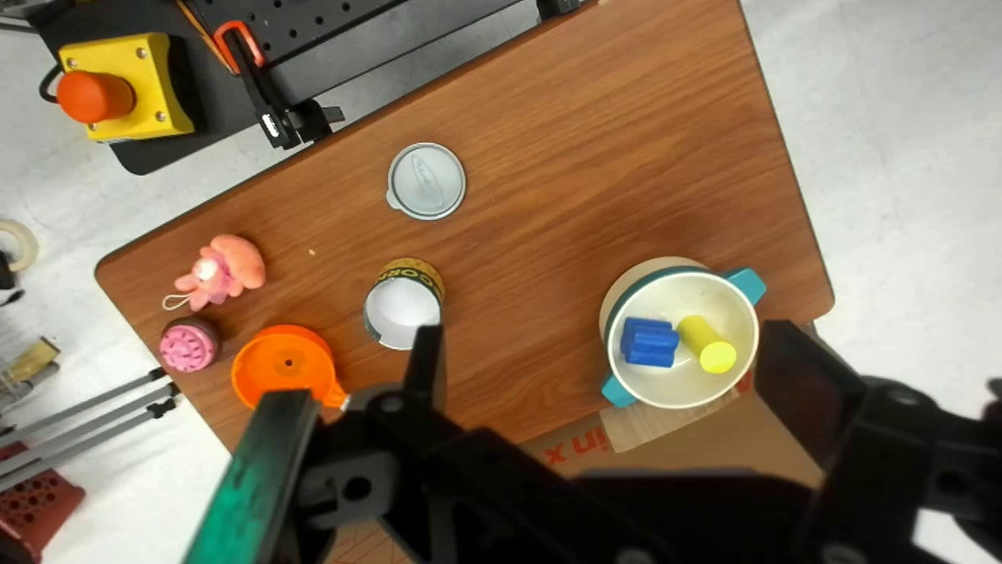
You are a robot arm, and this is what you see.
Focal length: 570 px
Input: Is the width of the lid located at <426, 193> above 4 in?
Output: no
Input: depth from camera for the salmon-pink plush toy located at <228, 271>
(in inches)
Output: Roughly 19.2 in from the viewpoint.
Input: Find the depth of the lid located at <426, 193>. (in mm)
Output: Roughly 485 mm from the viewpoint.
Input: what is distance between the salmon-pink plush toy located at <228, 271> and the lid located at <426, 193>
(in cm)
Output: 18.1 cm
